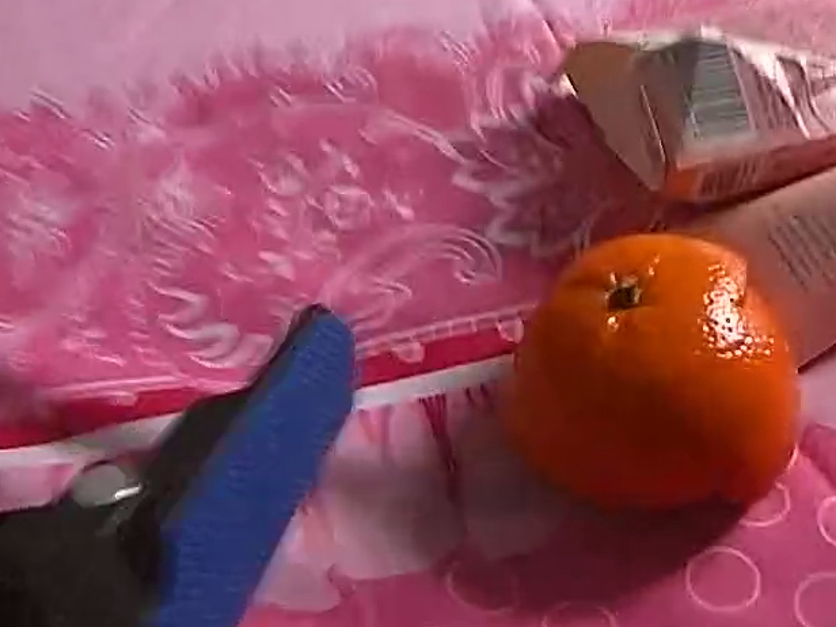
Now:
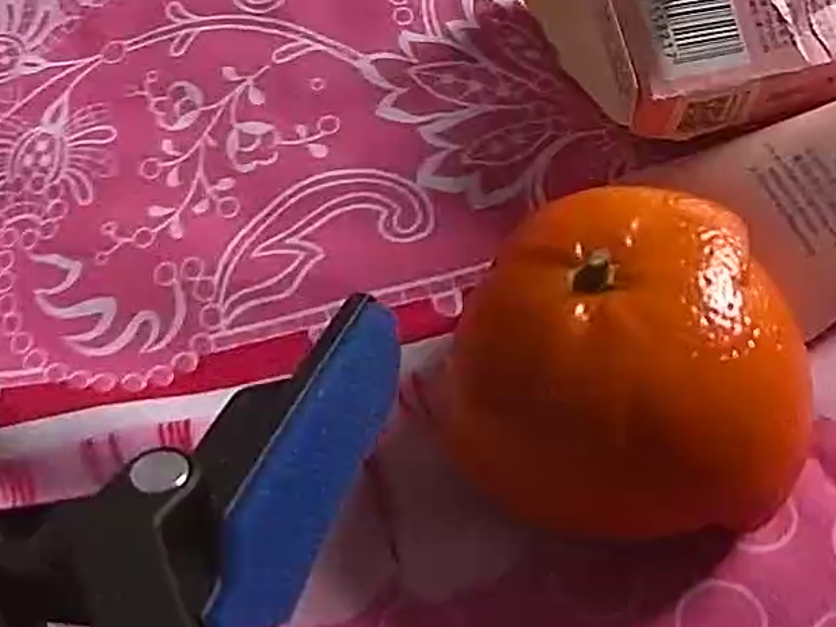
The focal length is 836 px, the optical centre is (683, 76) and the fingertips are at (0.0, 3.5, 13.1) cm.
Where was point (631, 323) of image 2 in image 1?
[650, 333]
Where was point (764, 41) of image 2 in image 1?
[770, 121]
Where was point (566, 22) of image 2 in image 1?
[609, 107]
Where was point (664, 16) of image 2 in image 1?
[686, 102]
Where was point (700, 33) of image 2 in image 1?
[716, 115]
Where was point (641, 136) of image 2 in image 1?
[669, 199]
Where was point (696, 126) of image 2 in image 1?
[715, 191]
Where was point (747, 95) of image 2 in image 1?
[756, 165]
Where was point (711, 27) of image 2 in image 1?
[725, 110]
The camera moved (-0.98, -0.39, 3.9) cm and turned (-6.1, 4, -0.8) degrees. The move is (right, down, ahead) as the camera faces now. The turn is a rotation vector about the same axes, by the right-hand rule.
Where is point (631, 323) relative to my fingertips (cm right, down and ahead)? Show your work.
Same point in image 1: (650, 333)
Lens distortion: small
Without the rotation = (650, 333) rotated by (6.1, -4, 0.8) degrees = (590, 239)
Shift in y = 239 − 323 = -84 px
Pixels from centre = 239 − 76 = 163 px
Depth = (focal length × move down − pixels from centre × move ahead) / shift = (836 × (-0.39) − 163 × 3.9) / (-84) = (-326.04 − 635.7) / (-84) = -961.74 / (-84) = 11.4 cm
Right of the camera = (x − centre x) × depth / focal length = (631 − 683) × 11.4 / 836 = -0.7 cm
Down from the camera = (y − centre y) × depth / focal length = (323 − 76) × 11.4 / 836 = 3.4 cm
From the fingertips = (right, down, depth) − fingertips = (-0.7, 3.4, 11.4) − (0.0, 3.5, 13.1) = (-0.7, -0.1, -1.7) cm
If I closed now, would that point be between the fingertips? yes
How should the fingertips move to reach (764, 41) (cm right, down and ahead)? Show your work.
Same point in image 1: (770, 121)
Lens distortion: small
Without the rotation = (770, 121) rotated by (6.1, -4, 0.8) degrees = (711, 33)
Shift in x = 711 − 764 = -53 px
Pixels from centre = 711 − 683 = 28 px
Depth = (focal length × move right − pixels from centre × move ahead) / shift = (836 × (-0.98) − 28 × 3.9) / (-53) = (-819.28 − 109.2) / (-53) = -928.48 / (-53) = 17.5 cm
Right of the camera = (x − centre x) × depth / focal length = (764 − 683) × 17.5 / 836 = 1.7 cm
Down from the camera = (y − centre y) × depth / focal length = (41 − 76) × 17.5 / 836 = -0.7 cm
From the fingertips = (right, down, depth) − fingertips = (1.7, -0.7, 17.5) − (0.0, 3.5, 13.1) = (1.7, -4.2, 4.4) cm
If I closed now, would that point be between the fingertips? no
